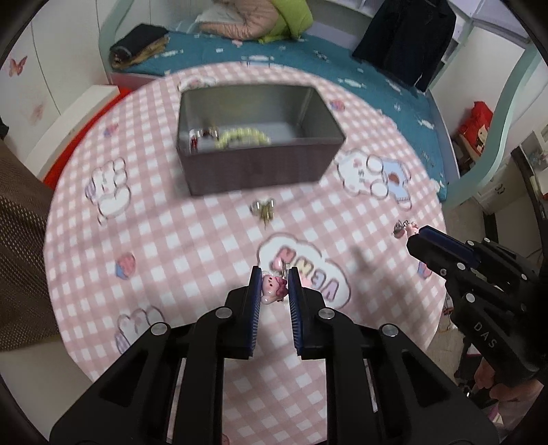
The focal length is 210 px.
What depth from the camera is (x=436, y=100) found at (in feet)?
3.105

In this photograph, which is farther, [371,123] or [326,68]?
[326,68]

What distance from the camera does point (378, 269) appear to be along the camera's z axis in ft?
0.655

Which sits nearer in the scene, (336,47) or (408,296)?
(408,296)

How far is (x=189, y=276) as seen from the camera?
0.166m

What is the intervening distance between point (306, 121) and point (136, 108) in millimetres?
248

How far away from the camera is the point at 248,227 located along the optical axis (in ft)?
0.634

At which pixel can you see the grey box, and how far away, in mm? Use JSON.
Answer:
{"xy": [260, 165], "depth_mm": 171}

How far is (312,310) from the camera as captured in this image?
78mm

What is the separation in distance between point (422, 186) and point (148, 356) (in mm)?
359

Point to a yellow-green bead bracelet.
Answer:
(243, 137)

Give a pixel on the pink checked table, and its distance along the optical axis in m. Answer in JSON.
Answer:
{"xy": [171, 239], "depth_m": 0.175}

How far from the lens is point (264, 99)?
8.13 inches

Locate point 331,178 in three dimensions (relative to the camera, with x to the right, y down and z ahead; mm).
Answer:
(66, -48, 233)

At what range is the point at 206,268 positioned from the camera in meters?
0.172

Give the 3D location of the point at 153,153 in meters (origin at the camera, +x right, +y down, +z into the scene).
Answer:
(-0.139, -0.077, 0.207)

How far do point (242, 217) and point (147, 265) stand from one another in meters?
0.101

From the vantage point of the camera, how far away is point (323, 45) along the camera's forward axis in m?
1.088

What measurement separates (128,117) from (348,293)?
0.357m

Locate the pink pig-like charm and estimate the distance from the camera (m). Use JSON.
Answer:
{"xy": [272, 289], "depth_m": 0.122}

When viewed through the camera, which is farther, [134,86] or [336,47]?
[336,47]
